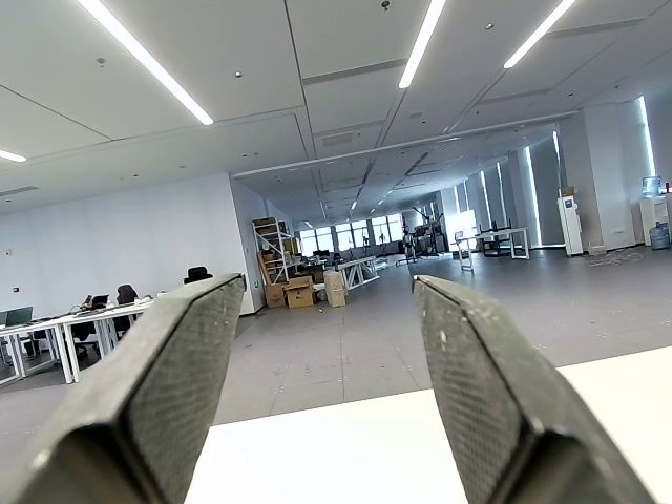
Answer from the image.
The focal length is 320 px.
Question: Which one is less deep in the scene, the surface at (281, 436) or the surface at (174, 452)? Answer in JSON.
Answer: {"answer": "surface at (174, 452)"}

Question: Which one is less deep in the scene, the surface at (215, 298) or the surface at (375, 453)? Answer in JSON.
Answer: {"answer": "surface at (215, 298)"}

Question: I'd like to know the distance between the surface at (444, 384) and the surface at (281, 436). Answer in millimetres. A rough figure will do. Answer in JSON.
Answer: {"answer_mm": 409}

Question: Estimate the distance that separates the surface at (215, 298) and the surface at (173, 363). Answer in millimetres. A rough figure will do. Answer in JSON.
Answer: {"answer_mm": 21}

